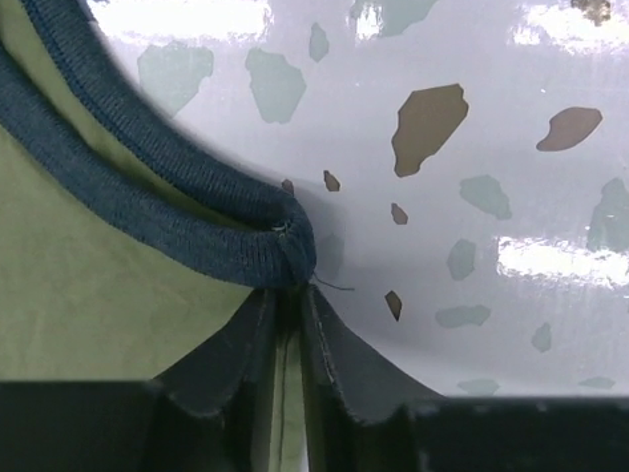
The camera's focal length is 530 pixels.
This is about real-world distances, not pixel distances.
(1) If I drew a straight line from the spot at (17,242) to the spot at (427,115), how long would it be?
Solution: Best guess: 5.2 inches.
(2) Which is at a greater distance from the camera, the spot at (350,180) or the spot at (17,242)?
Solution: The spot at (17,242) is more distant.
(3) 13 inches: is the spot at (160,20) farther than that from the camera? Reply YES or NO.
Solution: NO
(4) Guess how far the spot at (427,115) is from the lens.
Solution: 5.0 inches.
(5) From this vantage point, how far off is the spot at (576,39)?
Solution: It's roughly 4.6 inches from the lens.
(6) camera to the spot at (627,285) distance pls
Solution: 5.2 inches or so.
